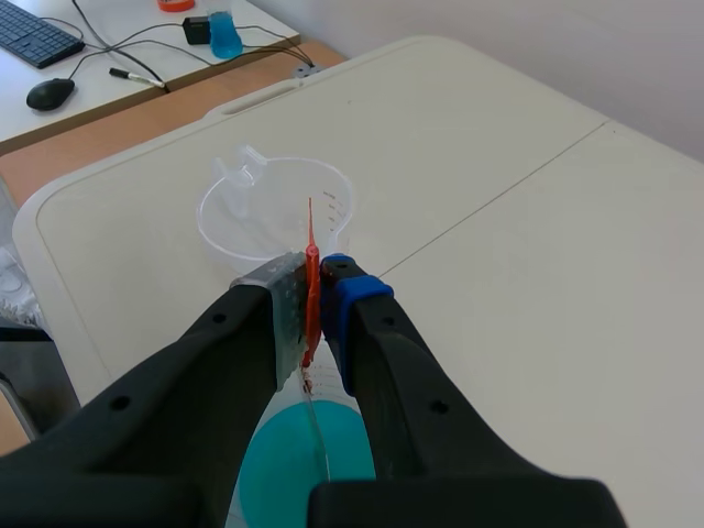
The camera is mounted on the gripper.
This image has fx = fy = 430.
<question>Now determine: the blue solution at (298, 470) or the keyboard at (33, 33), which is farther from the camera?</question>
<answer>The keyboard</answer>
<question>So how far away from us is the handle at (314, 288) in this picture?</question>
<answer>Around 0.123 metres</answer>
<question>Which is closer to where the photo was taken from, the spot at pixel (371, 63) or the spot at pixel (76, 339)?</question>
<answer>The spot at pixel (76, 339)</answer>
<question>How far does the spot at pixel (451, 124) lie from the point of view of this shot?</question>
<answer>Around 0.455 metres</answer>
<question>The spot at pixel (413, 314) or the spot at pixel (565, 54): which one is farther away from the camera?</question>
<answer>The spot at pixel (565, 54)</answer>
